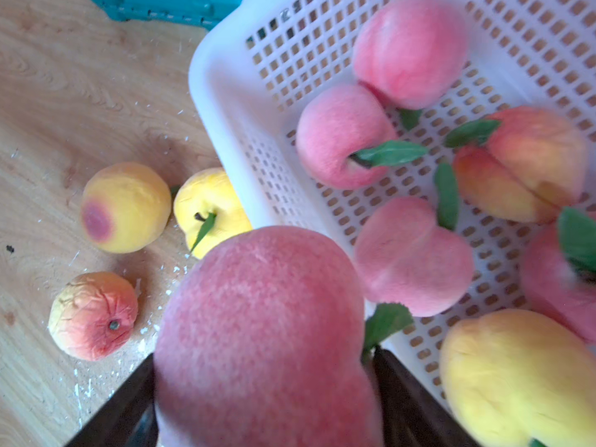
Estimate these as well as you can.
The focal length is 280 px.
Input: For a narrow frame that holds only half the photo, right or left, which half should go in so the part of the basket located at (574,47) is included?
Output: right
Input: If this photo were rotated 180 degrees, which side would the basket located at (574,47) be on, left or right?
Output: left
